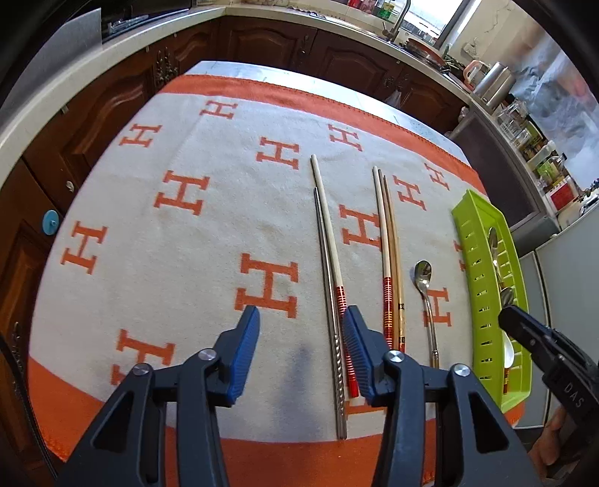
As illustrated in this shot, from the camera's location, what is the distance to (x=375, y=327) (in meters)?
0.18

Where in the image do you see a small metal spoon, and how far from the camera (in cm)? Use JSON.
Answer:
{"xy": [425, 281], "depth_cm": 20.9}

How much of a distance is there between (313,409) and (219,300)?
4.18 inches

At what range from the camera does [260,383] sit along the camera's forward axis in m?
0.14

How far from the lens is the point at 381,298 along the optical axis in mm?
194

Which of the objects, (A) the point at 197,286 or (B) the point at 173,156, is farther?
(B) the point at 173,156

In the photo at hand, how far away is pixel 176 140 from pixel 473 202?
1.253 ft

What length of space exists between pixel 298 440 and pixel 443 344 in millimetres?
167

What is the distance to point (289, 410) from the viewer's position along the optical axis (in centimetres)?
13.6

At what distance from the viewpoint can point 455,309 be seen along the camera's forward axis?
0.701ft

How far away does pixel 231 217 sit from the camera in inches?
7.39

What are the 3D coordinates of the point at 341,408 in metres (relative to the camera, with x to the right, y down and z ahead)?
(0.032, 0.116, 0.143)

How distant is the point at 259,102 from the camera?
0.28m

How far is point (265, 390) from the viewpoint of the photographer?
13.9 centimetres

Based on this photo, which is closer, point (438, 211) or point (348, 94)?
point (438, 211)

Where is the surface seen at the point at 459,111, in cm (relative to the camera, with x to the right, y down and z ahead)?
(75.1, -66.4, 71.3)

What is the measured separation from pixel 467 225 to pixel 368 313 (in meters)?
0.20

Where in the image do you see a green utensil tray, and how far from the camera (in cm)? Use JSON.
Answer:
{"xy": [475, 239], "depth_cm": 23.5}

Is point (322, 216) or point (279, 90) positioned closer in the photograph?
point (322, 216)
